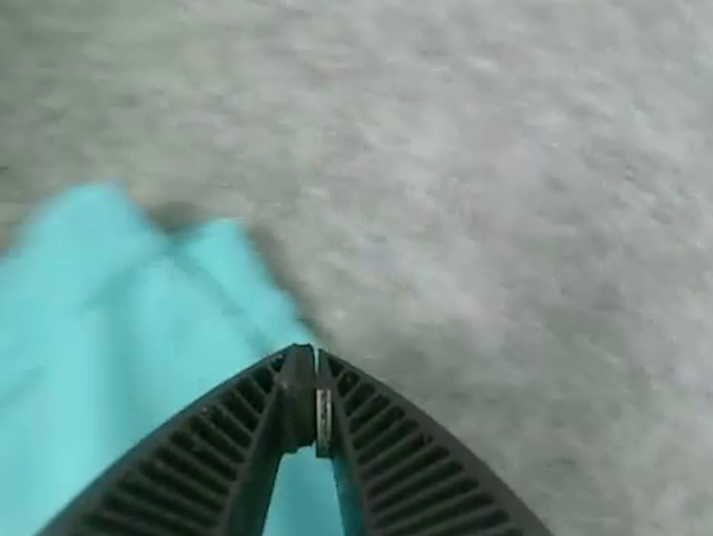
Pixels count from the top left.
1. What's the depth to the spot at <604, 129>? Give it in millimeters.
198 mm.
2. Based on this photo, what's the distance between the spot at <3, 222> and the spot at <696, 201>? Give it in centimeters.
19.2 cm.
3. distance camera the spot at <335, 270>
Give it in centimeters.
17.2 cm.
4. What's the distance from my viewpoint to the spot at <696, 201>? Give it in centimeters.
20.4 cm.
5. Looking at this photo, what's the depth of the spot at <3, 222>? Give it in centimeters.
15.4 cm.
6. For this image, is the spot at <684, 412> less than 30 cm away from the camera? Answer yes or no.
Yes.
